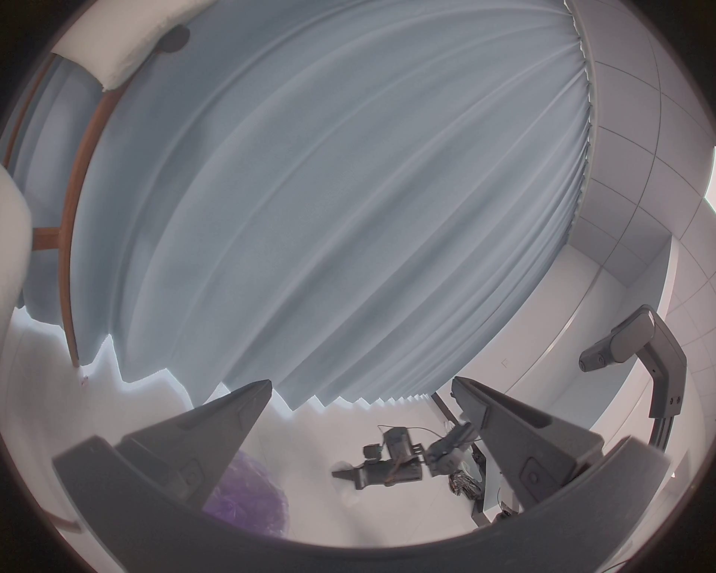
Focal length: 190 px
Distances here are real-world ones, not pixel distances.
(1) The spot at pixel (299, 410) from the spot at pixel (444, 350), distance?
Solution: Roughly 0.916 meters.
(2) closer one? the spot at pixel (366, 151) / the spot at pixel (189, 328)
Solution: The spot at pixel (366, 151).
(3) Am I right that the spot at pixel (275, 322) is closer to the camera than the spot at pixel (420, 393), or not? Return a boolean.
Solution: True
